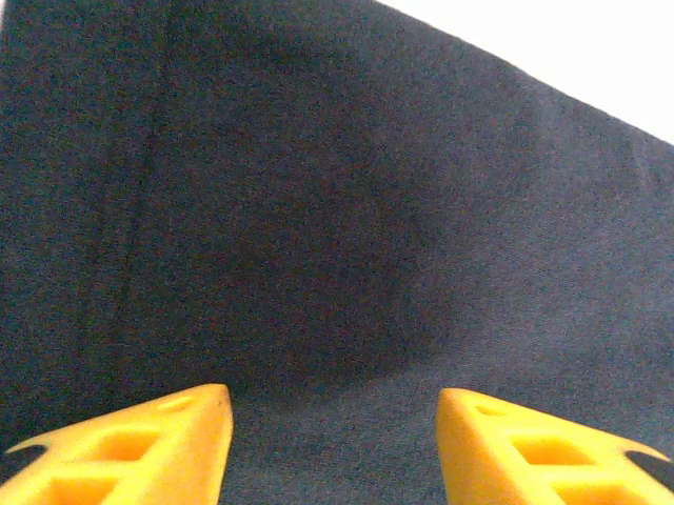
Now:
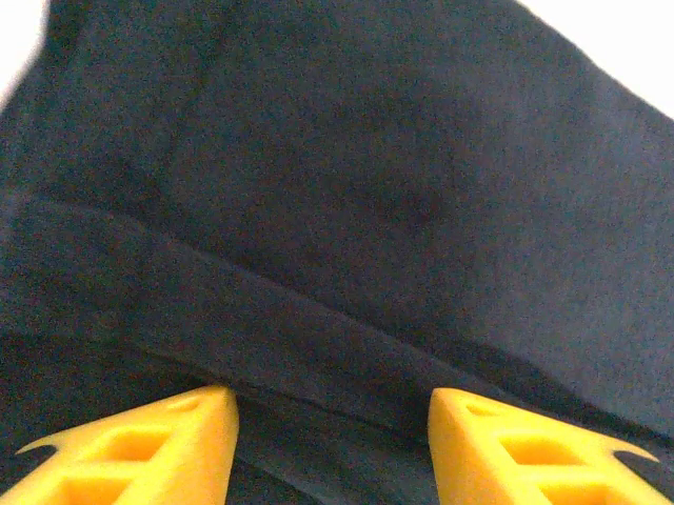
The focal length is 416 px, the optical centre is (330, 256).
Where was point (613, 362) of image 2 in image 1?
[556, 320]
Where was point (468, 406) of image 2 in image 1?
on the gripper
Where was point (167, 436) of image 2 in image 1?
on the gripper
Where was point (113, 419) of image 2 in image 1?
on the gripper
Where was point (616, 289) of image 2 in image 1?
[550, 251]
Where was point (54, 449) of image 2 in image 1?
on the gripper
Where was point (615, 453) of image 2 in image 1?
on the gripper
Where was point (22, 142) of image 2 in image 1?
out of view
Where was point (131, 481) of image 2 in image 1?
on the gripper
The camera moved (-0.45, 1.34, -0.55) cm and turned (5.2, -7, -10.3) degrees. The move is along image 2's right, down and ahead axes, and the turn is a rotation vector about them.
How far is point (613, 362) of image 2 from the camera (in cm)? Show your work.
Same point in image 1: (556, 320)
Lens distortion: small
With the camera's turn undone = (556, 320) rotated by (-5.2, 7, 10.3) degrees = (612, 415)
Disparity in y = 415 − 362 = 53 px
Pixels from centre = 415 − 256 = 159 px
Depth = (focal length × move down − pixels from centre × move ahead) ÷ disparity = (416 × 1.34 − 159 × (-0.55)) ÷ 53 = (557.44 − (-87.45)) ÷ 53 = 644.89 ÷ 53 = 12.2 cm
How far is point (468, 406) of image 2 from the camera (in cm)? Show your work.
Same point in image 1: it moves with the camera, so can't triangulate
Estimated depth ≈ 8.0 cm
